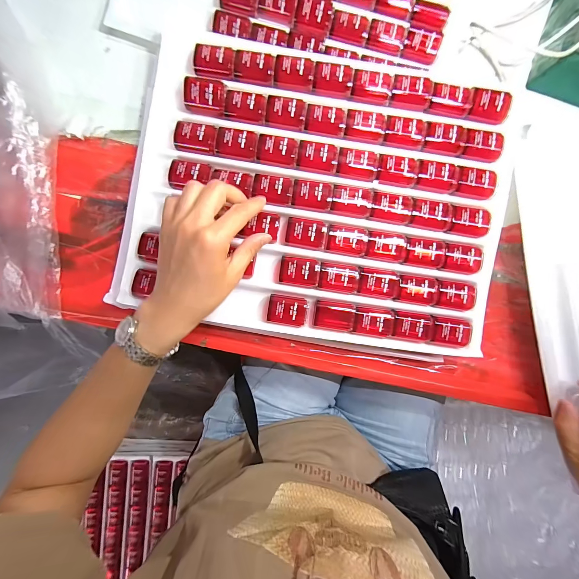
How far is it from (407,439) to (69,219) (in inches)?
20.61

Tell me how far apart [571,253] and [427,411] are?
25.5 centimetres

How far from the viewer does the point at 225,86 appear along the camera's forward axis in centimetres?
28.4

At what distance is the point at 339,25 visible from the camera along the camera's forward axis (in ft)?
1.009

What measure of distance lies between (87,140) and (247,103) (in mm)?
200

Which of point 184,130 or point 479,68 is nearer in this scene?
point 184,130

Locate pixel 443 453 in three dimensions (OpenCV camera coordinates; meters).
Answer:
(0.313, 0.332, 0.550)

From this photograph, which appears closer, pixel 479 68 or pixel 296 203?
pixel 296 203

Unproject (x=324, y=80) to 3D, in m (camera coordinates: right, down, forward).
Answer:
(0.037, -0.222, 0.287)

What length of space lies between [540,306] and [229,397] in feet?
1.341

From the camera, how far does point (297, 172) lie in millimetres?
288

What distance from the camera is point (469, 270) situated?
0.957 ft

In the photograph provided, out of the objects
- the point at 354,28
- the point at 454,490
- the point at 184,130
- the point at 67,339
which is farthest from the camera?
the point at 454,490

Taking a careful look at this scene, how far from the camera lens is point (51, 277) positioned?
313 mm

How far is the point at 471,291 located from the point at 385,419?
213mm

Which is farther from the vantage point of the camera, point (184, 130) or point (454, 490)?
point (454, 490)

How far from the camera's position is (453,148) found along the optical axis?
11.45 inches

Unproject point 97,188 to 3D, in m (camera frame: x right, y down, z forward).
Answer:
(-0.229, -0.121, 0.324)

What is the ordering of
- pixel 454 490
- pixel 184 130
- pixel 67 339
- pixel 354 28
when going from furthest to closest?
pixel 454 490
pixel 67 339
pixel 354 28
pixel 184 130

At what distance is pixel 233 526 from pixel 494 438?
22.42 inches

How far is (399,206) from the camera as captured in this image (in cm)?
28.8

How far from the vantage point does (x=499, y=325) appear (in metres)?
0.334

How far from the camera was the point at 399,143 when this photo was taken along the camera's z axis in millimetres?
293
